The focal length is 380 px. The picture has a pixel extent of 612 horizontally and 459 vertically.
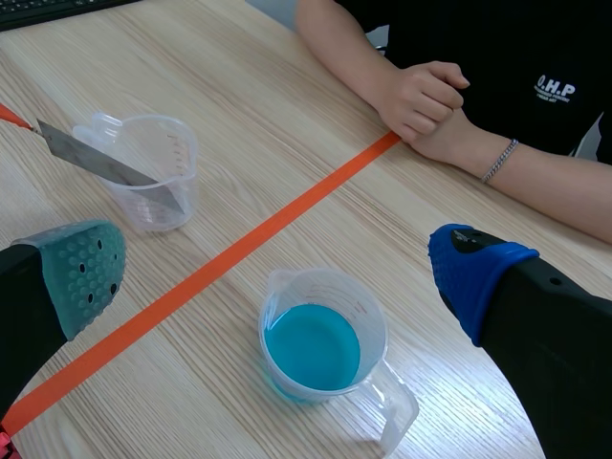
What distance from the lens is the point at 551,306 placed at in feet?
0.233

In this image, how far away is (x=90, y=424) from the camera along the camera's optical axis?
28.3 cm

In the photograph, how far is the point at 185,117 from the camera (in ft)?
1.611

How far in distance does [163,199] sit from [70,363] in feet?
0.511

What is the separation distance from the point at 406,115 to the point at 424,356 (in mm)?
279

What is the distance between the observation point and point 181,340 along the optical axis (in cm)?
32.8

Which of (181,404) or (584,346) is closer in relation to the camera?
(584,346)

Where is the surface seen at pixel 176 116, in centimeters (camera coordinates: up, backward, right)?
(14.6, -48.8, -17.7)

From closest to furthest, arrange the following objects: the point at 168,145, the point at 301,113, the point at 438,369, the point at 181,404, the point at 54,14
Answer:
the point at 181,404
the point at 438,369
the point at 168,145
the point at 301,113
the point at 54,14

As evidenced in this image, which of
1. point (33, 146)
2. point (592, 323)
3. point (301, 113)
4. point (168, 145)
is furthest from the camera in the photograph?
point (301, 113)

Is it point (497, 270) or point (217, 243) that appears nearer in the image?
point (497, 270)

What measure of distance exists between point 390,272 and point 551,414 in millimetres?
330

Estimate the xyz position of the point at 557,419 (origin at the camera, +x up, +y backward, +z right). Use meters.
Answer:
(-0.036, -0.070, 0.047)

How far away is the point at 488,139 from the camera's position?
0.475 meters

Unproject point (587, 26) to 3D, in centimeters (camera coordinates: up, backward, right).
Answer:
(23.7, -43.4, 32.4)

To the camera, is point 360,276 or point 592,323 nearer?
point 592,323

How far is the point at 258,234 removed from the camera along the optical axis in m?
0.402

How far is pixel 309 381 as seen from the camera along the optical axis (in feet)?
0.995

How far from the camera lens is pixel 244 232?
40.2cm

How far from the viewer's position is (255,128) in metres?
0.497

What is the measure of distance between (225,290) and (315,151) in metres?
0.221

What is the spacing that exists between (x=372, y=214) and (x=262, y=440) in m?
0.260

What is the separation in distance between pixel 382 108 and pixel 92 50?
431mm
